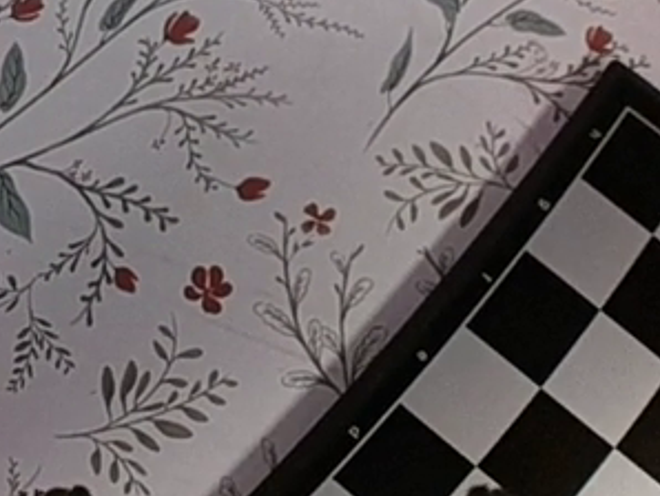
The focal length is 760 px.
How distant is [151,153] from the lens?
0.28m

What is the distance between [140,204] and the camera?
10.73 inches

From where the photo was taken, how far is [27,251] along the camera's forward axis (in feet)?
0.89

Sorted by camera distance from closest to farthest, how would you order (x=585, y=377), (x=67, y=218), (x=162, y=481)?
(x=585, y=377)
(x=162, y=481)
(x=67, y=218)

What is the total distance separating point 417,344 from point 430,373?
1.0cm

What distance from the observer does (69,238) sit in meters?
0.27

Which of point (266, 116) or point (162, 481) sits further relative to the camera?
point (266, 116)

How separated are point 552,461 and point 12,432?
18.8 centimetres

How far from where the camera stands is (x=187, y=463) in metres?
0.25

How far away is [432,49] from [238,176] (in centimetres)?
8.7

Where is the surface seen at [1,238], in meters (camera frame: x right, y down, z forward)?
(-0.127, -0.002, 0.275)

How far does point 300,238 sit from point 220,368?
53mm

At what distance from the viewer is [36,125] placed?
28.4cm

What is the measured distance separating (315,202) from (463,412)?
0.09 meters

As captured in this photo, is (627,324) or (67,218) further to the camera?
(67,218)

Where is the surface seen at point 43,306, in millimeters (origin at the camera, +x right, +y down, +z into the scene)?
(-106, 24, 268)

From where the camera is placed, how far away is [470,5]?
0.911 feet

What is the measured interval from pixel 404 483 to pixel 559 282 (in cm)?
8.0

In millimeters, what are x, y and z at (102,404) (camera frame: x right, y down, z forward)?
(-80, 57, 258)

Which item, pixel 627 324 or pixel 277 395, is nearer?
pixel 627 324

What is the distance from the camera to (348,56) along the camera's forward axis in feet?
0.91

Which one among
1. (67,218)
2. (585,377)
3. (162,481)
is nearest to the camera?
(585,377)

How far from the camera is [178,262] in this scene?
0.27 meters
